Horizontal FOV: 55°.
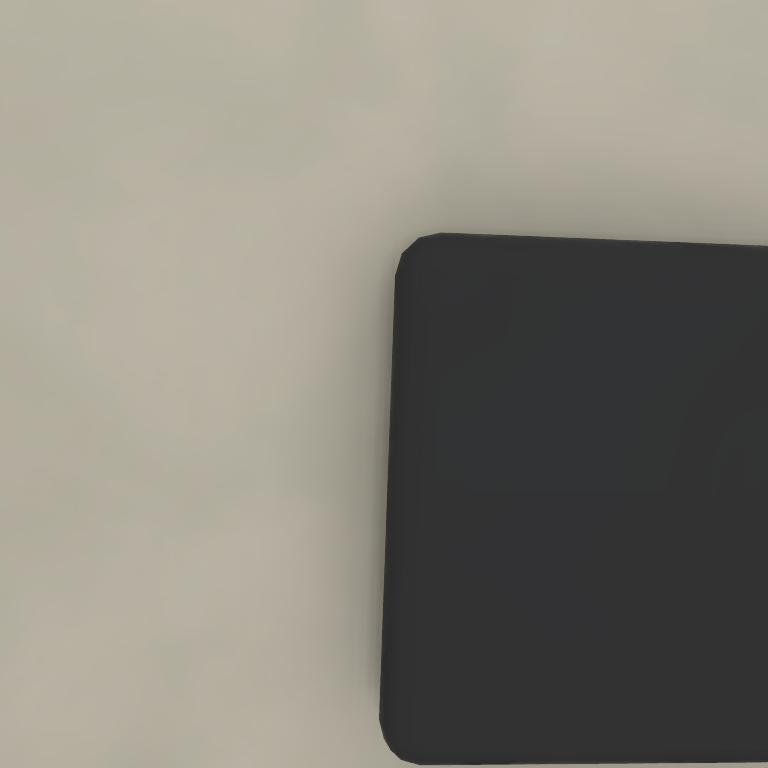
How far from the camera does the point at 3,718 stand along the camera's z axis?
75.0cm

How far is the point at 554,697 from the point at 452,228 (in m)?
0.450

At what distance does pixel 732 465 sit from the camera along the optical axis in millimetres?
648

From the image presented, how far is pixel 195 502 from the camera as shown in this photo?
28.87 inches

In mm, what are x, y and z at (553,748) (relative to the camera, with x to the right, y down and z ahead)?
(156, 337, 674)

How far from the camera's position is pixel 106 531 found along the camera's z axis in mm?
731

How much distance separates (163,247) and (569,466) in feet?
1.410

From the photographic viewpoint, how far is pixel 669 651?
2.188 feet

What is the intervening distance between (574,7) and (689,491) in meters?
0.465

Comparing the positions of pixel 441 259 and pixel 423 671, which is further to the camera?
pixel 423 671

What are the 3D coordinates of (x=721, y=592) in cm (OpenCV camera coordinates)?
(30.7, 18.9, 66.3)

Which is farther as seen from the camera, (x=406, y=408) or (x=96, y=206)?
(x=96, y=206)

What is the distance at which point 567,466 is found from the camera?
63.8 centimetres

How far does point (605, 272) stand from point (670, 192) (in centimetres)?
16.9

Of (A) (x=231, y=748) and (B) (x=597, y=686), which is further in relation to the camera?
(A) (x=231, y=748)

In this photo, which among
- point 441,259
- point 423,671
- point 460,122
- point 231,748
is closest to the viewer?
point 441,259

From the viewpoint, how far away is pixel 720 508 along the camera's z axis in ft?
2.140

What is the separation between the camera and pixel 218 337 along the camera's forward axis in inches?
28.10

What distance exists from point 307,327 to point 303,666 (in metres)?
0.354

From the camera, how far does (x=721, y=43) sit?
2.323 ft

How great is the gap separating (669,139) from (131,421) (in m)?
0.597

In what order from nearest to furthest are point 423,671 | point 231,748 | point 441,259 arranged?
point 441,259
point 423,671
point 231,748

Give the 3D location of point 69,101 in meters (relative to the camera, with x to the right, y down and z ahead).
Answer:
(-0.292, -0.262, 0.677)
